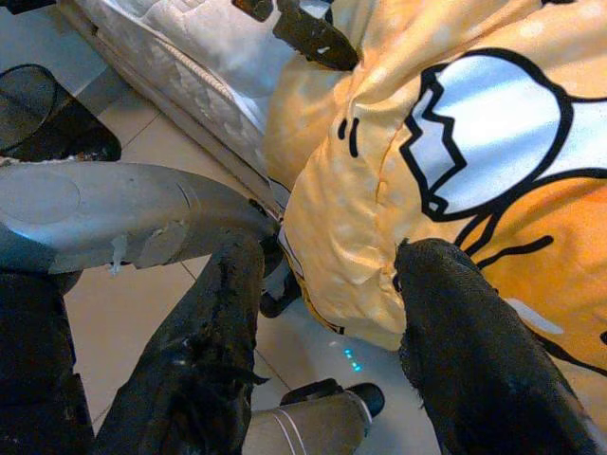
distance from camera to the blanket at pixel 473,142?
22.3 cm
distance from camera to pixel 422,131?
23.8 cm
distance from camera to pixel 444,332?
7.6 cm
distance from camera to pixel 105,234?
29.3 cm
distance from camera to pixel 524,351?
6.1 cm
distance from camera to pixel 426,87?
23.3 cm
